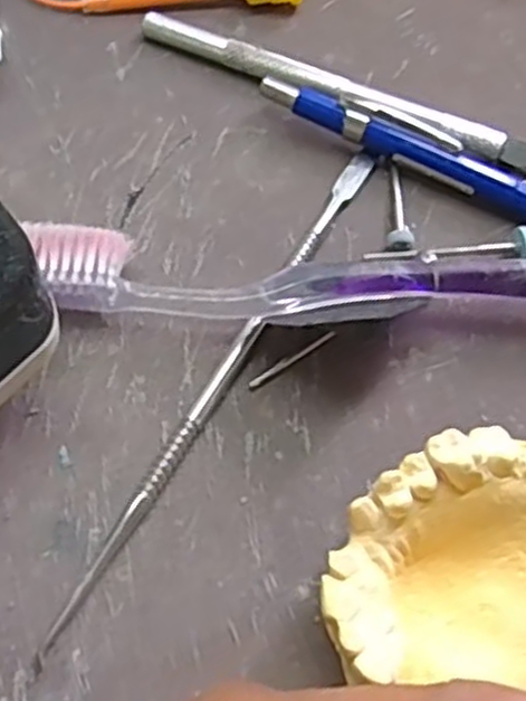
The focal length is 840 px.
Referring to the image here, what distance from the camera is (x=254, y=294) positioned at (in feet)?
0.685

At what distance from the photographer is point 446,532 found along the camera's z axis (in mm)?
186

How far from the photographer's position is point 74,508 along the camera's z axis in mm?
191

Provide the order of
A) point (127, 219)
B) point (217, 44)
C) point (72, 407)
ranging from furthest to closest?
point (217, 44), point (127, 219), point (72, 407)

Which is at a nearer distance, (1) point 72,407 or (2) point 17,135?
(1) point 72,407

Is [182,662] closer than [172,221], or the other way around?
[182,662]

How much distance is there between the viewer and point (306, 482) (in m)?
0.199

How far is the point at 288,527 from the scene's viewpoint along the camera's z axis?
19.4 cm

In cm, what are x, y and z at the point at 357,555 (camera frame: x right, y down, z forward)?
(1.9, 4.0, 17.6)

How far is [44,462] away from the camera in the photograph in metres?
0.194

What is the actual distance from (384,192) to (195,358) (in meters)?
0.075

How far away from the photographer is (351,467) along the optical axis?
0.202m

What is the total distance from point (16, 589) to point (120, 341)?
6.0 centimetres

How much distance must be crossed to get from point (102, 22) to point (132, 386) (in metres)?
0.124

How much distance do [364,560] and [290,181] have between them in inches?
4.27

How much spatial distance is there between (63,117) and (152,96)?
0.090 feet

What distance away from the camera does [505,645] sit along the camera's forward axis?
0.183 m

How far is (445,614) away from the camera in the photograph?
0.610 ft

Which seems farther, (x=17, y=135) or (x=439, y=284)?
(x=17, y=135)

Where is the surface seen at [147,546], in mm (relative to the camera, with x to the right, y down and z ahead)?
(-25, 42, 189)

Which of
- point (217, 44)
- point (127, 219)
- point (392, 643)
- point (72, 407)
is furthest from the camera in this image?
point (217, 44)

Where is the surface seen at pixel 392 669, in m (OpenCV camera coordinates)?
(0.024, 0.058, 0.165)

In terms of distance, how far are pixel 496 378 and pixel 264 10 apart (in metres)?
0.141
